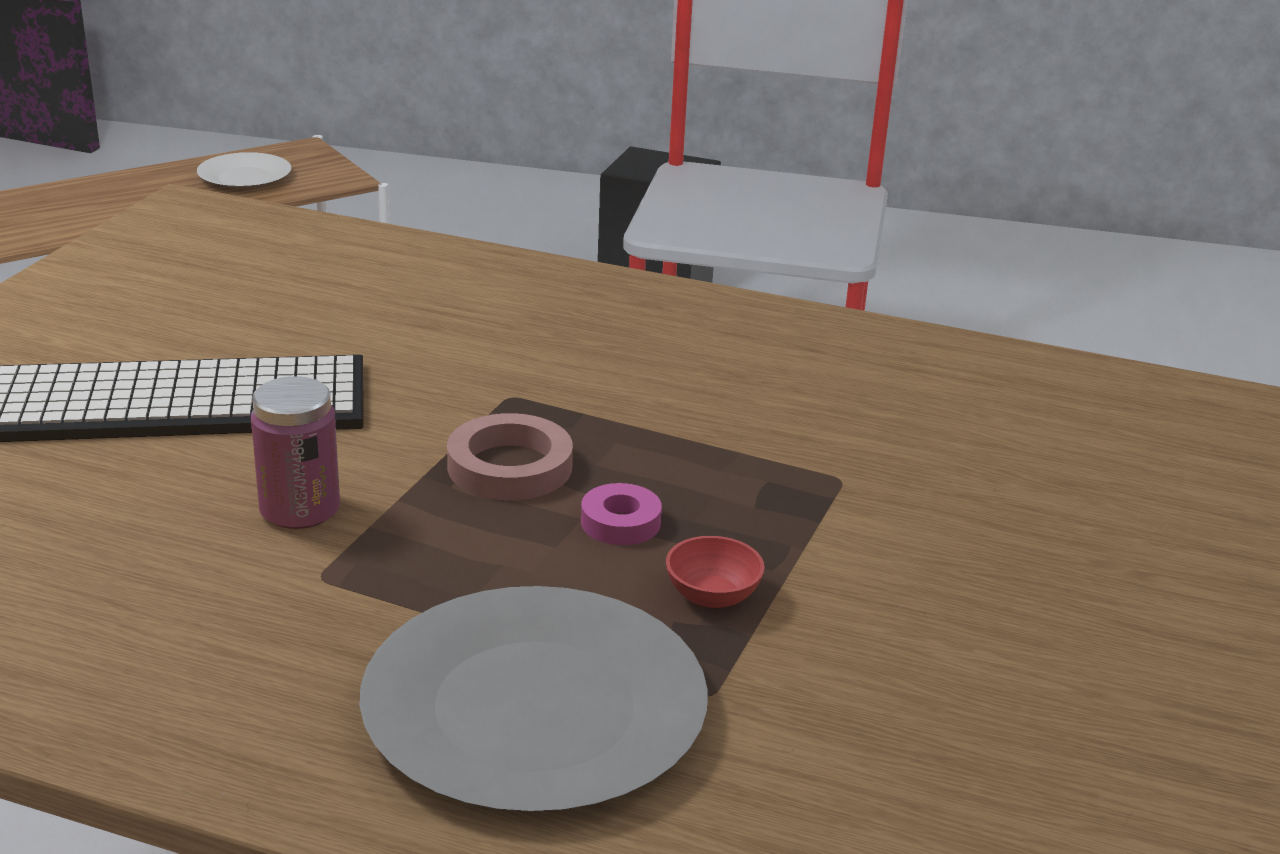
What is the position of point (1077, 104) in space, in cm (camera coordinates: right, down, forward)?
(107.9, -79.6, 393.9)

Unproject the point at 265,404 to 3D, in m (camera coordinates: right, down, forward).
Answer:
(-0.309, -0.019, 1.316)

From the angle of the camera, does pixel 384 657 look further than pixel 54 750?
Yes

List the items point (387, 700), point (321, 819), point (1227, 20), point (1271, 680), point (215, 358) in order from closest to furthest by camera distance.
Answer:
point (321, 819), point (387, 700), point (1271, 680), point (215, 358), point (1227, 20)

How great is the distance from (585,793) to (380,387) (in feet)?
2.052

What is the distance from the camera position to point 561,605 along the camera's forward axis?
4.149 ft

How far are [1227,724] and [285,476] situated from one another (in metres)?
0.771

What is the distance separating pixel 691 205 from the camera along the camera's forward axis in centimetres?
289.9

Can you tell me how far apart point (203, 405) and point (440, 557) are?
32.6cm

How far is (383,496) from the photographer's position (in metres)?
1.418

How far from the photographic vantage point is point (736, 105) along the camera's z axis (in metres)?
4.104

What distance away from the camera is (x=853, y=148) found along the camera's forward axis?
4.101 m

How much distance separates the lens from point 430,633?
1.227m

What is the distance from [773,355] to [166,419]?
24.37 inches

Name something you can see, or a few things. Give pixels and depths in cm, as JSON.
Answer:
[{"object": "keyboard", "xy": [160, 396], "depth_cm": 152.1}]

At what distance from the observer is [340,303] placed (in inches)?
68.88

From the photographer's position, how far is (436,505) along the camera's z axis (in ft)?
4.619

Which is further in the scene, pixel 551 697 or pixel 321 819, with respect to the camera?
pixel 551 697
